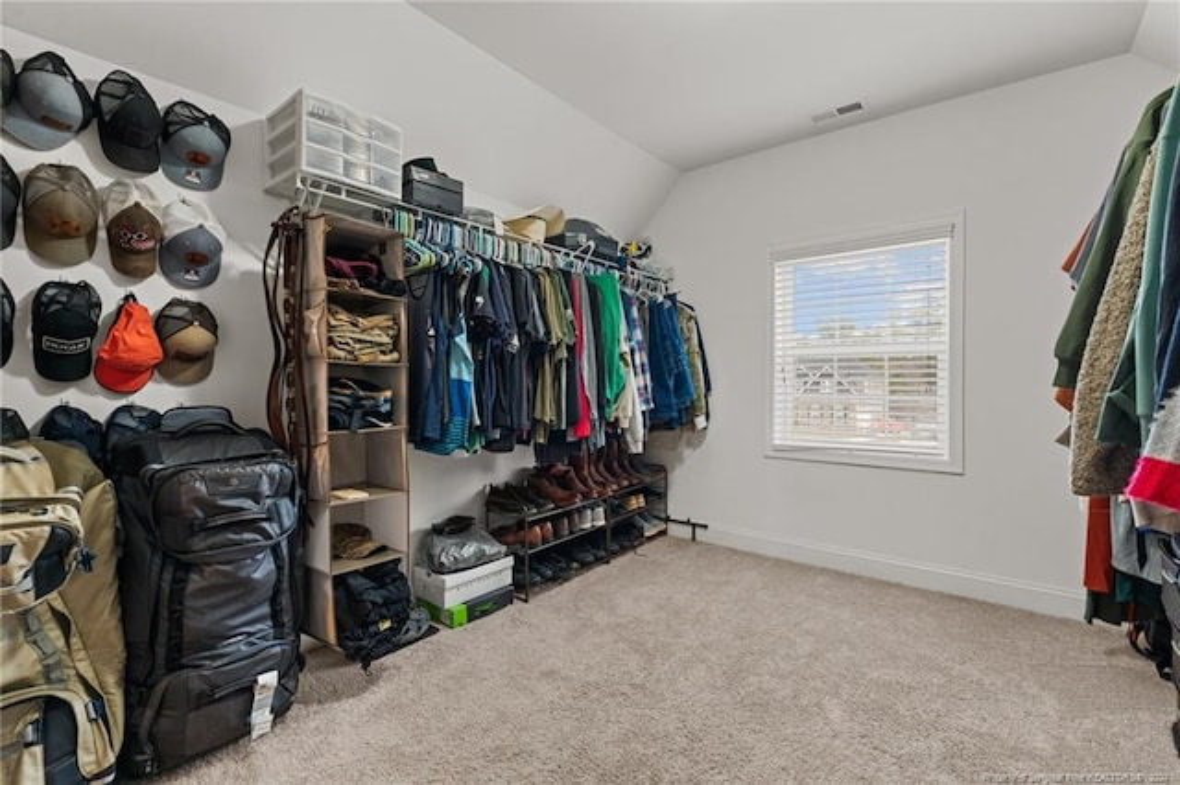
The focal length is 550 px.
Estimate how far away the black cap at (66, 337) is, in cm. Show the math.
Opposite edges: (66, 281), (66, 383)
Actual span ≈ 31.8 cm
Apparent span = 383 − 281 = 102 px
Depth = focal length × actual span / apparent span = 550 × 31.8 / 102 = 171.5 cm
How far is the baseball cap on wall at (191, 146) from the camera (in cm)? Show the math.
Opposite edges: (195, 104), (195, 191)
Actual span ≈ 31.1 cm
Apparent span = 191 − 104 = 87 px
Depth = focal length × actual span / apparent span = 550 × 31.1 / 87 = 196.6 cm
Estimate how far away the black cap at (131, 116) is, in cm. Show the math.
Opposite edges: (123, 71), (134, 174)
Actual span ≈ 34.2 cm
Apparent span = √((134 − 123)² + (174 − 71)²) = 104 px
Depth = focal length × actual span / apparent span = 550 × 34.2 / 104 = 180.9 cm
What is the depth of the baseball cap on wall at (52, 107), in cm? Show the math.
Opposite edges: (47, 50), (46, 151)
Actual span ≈ 30.3 cm
Apparent span = √((47 − 46)² + (151 − 50)²) = 101 px
Depth = focal length × actual span / apparent span = 550 × 30.3 / 101 = 165.0 cm
